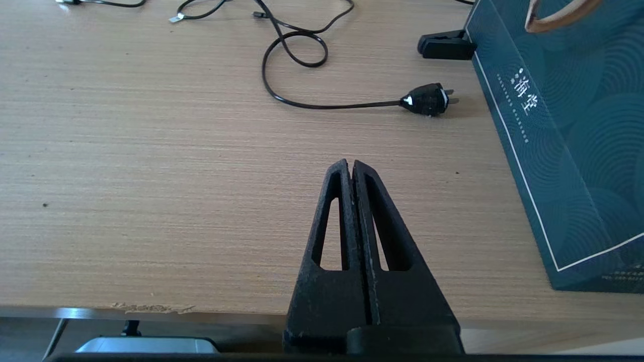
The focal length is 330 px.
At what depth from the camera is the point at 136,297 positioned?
0.731 ft

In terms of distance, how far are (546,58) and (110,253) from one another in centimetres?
36.5

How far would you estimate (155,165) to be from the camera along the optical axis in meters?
0.28

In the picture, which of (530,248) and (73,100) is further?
(73,100)

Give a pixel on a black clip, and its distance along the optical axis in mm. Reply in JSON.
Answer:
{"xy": [445, 45], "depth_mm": 360}

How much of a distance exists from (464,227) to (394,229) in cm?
19.6

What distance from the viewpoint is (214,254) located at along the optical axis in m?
0.24

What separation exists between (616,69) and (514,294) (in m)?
0.16

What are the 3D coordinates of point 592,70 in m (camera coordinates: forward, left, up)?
(0.212, -0.177, 0.074)

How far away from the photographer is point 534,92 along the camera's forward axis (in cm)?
26.7

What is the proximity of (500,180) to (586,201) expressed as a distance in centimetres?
7.8

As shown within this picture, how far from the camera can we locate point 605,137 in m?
0.20

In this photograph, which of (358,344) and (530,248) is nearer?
(358,344)

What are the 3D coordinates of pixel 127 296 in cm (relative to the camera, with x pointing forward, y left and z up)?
(22.3, 13.5, -7.8)

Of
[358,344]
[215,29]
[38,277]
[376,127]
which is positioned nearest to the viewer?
[358,344]

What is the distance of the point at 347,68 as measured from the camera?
359 millimetres

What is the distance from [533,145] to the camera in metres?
0.27

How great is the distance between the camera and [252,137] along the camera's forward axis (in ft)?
0.99
